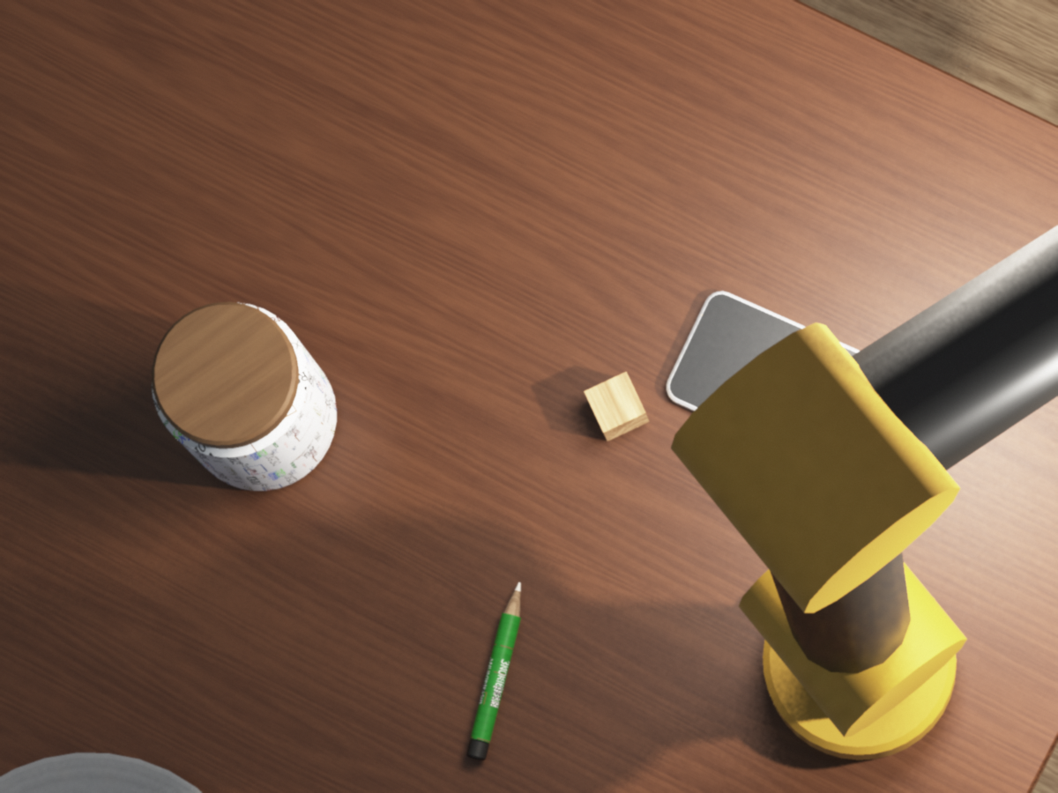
A straight line from the jar at pixel 243,396 to the cube at pixel 616,406 would be 23 cm long.
The camera is separated from the marker at pixel 495,678 by 239 cm.
The straight-line distance between the marker at pixel 495,678 and the spot at pixel 126,301 is 32 cm.
As far as I can tell, the spot at pixel 784,696 is 235 cm from the camera.
Looking through the camera, the jar at pixel 243,396 is about 231 cm away.
The distance from the camera to the cube at pixel 616,406 comes out to 240 cm.
Straight-line distance, the spot at pixel 889,642 to the spot at pixel 231,334: 44 cm.
